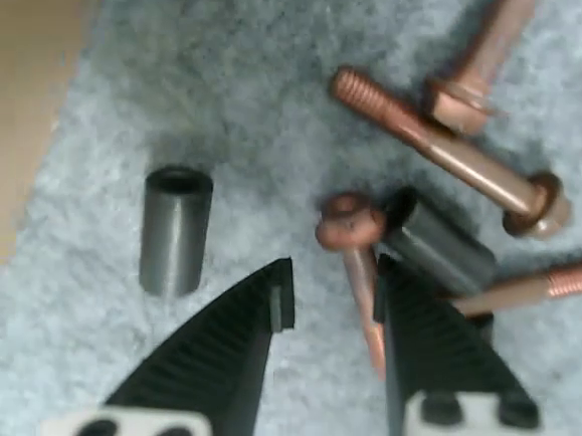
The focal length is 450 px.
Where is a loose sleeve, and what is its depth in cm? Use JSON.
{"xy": [176, 229], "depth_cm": 12.2}
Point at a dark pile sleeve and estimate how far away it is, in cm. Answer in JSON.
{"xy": [436, 246], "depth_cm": 12.7}
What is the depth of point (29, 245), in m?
0.14
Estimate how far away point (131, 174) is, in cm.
13.2
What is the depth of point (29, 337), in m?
0.16
